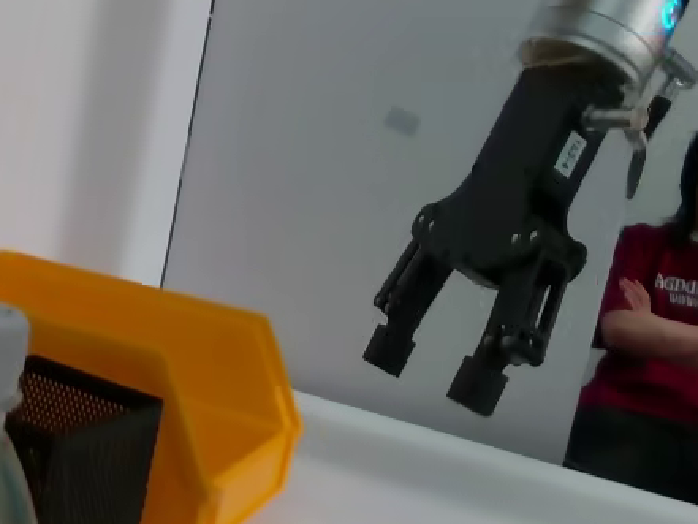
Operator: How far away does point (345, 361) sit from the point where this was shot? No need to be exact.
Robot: Approx. 89 centimetres
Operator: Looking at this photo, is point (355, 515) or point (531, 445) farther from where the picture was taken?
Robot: Point (531, 445)
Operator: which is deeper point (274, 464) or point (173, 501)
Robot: Point (274, 464)
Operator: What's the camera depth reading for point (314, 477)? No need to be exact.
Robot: Approx. 66 centimetres
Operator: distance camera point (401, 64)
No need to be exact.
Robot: Approx. 84 centimetres
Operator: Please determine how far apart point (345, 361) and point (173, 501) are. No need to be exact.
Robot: Approx. 46 centimetres
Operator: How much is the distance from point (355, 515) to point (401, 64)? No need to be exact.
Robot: Approx. 41 centimetres
